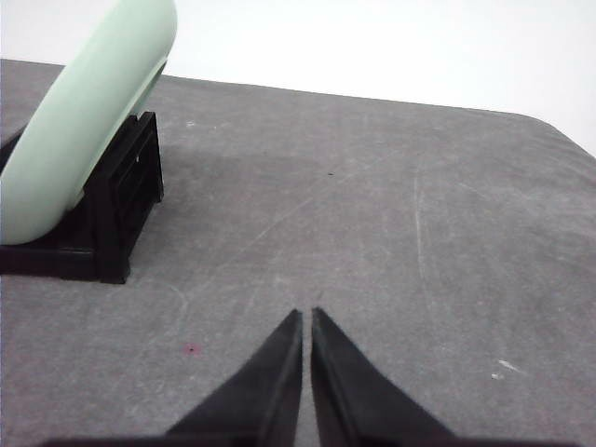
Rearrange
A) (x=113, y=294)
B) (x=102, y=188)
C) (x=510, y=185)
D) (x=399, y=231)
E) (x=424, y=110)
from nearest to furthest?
(x=102, y=188) → (x=113, y=294) → (x=399, y=231) → (x=510, y=185) → (x=424, y=110)

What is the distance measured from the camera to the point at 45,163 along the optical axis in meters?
0.203

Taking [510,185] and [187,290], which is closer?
[187,290]

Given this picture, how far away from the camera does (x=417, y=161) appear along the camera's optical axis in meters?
0.512

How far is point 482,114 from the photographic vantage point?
705 millimetres

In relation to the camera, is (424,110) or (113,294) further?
(424,110)

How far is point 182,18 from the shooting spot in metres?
0.633

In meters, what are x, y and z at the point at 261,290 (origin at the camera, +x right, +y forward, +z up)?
(-0.032, 0.296, -0.048)

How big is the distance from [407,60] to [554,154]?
0.258m

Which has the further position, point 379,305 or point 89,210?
point 379,305

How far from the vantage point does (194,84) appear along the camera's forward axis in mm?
656

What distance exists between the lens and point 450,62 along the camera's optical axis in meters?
0.669

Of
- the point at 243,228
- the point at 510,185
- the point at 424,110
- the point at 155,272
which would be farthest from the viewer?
the point at 424,110

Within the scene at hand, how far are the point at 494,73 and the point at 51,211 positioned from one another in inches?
26.32

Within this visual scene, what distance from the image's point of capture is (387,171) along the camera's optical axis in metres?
0.479

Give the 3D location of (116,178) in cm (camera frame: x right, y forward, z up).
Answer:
(-11.7, 26.1, 2.7)

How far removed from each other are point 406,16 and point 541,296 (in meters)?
0.480

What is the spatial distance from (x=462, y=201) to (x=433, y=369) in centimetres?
23.0

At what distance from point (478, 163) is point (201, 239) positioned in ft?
1.198

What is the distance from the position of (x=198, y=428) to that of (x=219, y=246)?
0.269 m

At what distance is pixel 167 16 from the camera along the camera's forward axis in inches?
9.70

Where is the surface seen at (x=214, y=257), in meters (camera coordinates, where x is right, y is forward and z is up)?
(-0.069, 0.319, -0.027)

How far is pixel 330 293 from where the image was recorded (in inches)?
11.86
